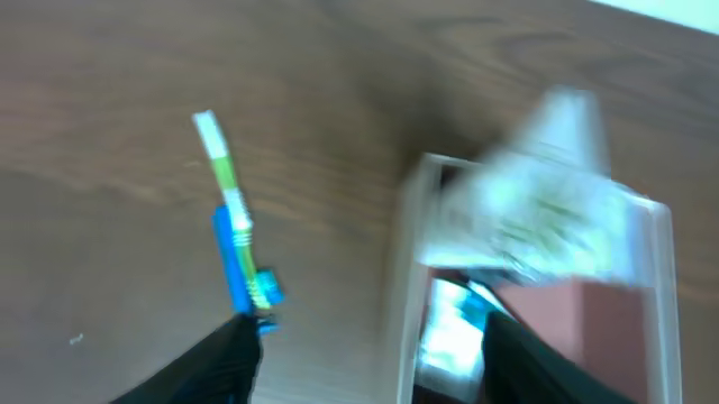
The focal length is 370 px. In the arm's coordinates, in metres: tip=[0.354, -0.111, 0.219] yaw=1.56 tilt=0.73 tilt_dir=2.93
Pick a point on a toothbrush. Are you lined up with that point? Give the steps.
Toothbrush: pixel (234, 229)
Going straight down, the gripper lands at: (314, 309)
Gap right in the picture ≈ -0.073 m
Gap up in the picture ≈ 0.066 m
Picture right, in the arm's axes = (cos(yaw), sin(yaw)) = (cos(1.56), sin(1.56)) = (0.011, 1.000)
Picture up, in the arm's axes = (-sin(yaw), cos(yaw)) = (-1.000, 0.011)
Move = gap right × picture right + gap up × picture up = -0.073 × (0.011, 1.000) + 0.066 × (-1.000, 0.011) = (-0.067, -0.072) m
Target = tip + move = (0.354, -0.111) + (-0.067, -0.072) = (0.287, -0.183) m
Length of the move = √((-0.067)² + (-0.072)²) = 0.098 m
Lined up (within 0.02 m)? 0.098 ≥ 0.02, so no
